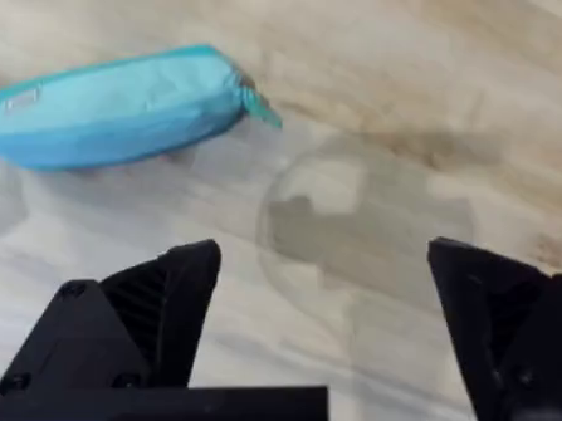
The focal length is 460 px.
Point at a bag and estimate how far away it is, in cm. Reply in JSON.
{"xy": [116, 112], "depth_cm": 36.8}
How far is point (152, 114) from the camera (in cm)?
37.0
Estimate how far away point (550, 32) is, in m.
0.441
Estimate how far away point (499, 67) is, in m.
0.443
